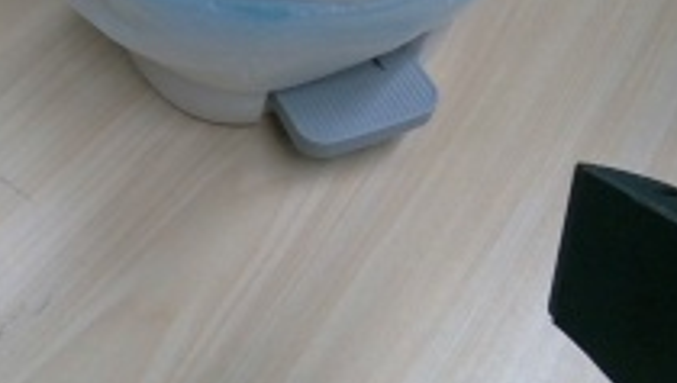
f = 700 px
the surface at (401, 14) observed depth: 246 millimeters.
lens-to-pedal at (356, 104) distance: 302 millimeters.
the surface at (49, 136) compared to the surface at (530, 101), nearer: The surface at (49, 136).
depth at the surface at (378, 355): 280 millimeters.
